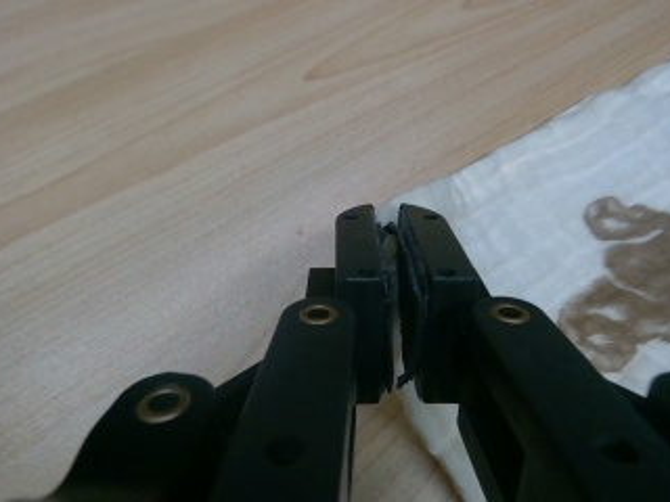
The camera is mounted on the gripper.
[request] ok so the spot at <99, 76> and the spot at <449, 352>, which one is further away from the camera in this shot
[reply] the spot at <99, 76>
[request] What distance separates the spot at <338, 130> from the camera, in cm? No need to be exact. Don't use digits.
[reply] fifteen centimetres
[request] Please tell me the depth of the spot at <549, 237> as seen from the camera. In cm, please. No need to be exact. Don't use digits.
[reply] fourteen centimetres
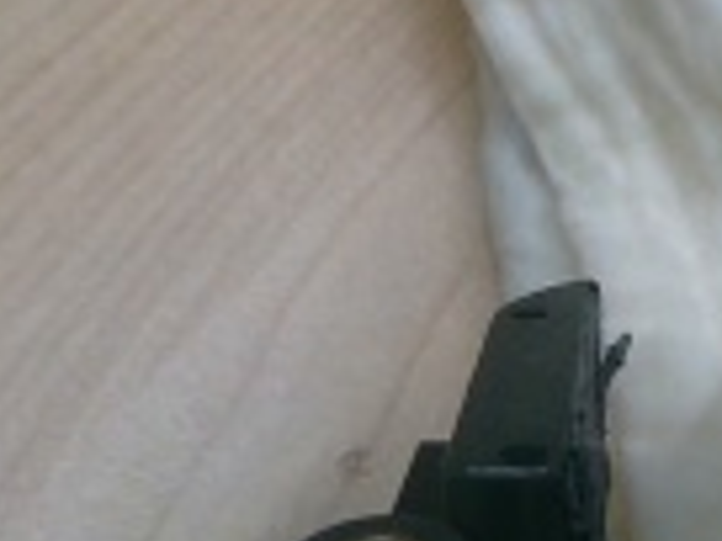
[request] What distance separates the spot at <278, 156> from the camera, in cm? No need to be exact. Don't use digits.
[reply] fifteen centimetres
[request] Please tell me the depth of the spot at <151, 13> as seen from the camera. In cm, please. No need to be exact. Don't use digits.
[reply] sixteen centimetres
